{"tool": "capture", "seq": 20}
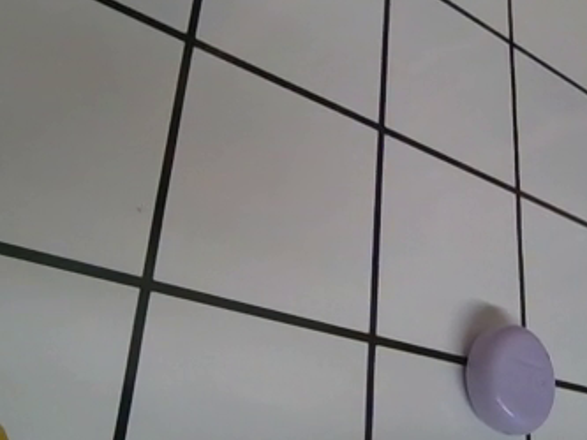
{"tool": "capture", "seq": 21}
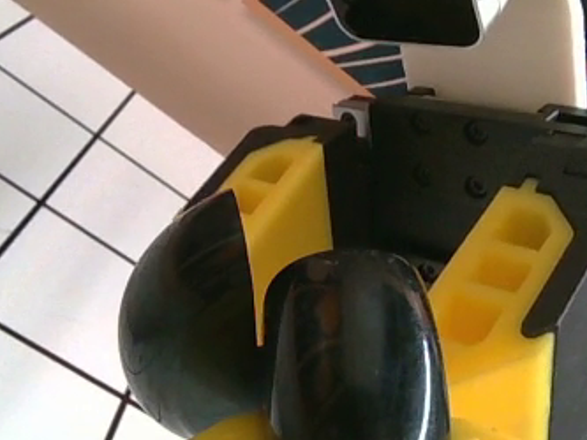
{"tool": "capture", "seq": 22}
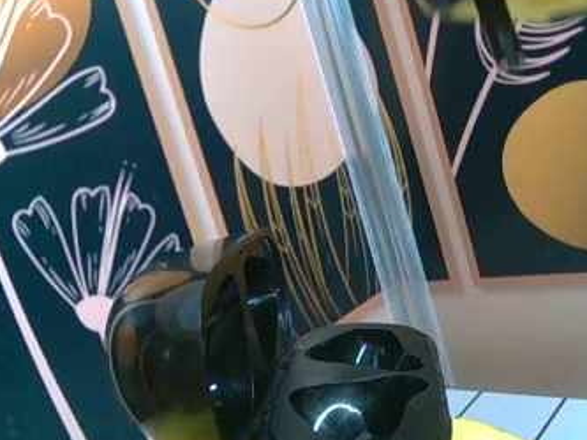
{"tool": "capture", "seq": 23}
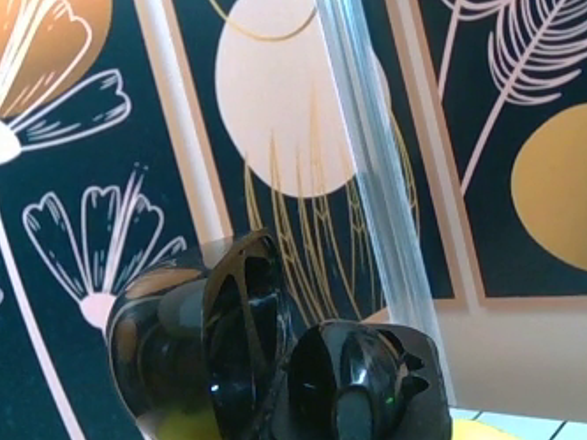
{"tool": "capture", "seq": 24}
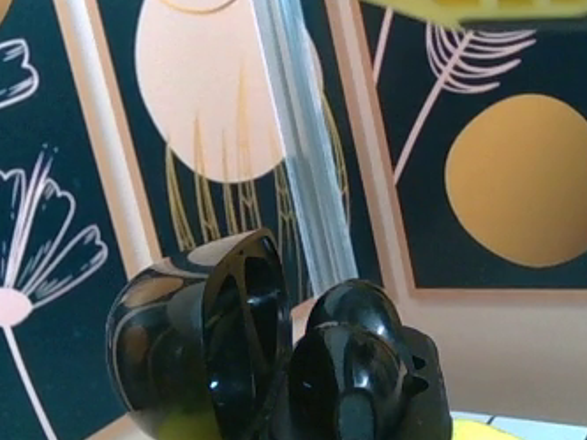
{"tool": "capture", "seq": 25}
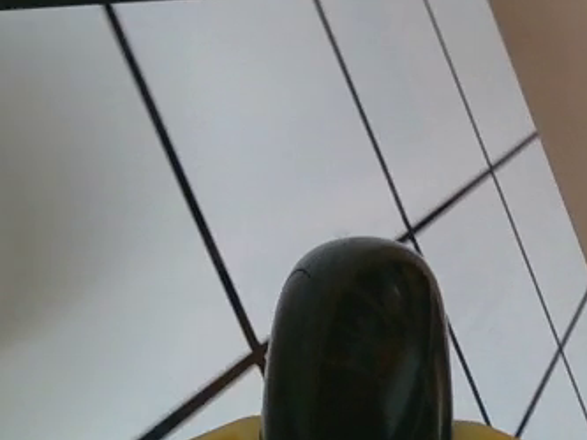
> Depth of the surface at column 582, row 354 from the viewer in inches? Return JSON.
{"value_in": 15}
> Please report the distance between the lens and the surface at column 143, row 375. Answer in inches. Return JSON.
{"value_in": 6}
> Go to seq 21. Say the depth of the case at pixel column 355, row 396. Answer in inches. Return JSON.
{"value_in": 3}
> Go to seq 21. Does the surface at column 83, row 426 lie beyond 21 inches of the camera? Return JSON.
{"value": false}
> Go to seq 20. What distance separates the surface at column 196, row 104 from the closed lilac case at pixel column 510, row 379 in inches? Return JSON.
{"value_in": 7}
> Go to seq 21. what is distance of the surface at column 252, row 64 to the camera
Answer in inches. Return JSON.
{"value_in": 26}
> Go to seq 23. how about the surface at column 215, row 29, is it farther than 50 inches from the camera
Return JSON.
{"value": false}
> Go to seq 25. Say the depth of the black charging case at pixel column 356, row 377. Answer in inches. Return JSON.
{"value_in": 3}
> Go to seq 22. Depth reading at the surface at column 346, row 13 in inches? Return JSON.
{"value_in": 32}
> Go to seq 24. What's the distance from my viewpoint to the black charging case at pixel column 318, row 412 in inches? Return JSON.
{"value_in": 3}
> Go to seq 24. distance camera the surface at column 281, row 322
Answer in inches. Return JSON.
{"value_in": 4}
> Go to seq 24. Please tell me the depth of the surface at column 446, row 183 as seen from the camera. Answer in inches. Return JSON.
{"value_in": 30}
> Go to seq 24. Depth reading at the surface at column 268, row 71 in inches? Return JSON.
{"value_in": 32}
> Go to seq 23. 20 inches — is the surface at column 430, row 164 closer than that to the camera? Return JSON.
{"value": false}
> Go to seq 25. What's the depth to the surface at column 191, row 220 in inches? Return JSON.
{"value_in": 7}
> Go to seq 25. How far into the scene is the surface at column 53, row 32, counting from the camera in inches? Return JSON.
{"value_in": 6}
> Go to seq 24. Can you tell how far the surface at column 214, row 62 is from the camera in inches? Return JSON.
{"value_in": 29}
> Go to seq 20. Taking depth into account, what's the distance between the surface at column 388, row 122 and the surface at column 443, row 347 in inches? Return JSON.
{"value_in": 4}
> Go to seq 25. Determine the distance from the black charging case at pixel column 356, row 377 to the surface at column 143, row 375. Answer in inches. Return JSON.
{"value_in": 4}
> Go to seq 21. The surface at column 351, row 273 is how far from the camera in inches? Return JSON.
{"value_in": 3}
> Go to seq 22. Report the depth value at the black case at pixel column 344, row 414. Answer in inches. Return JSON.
{"value_in": 3}
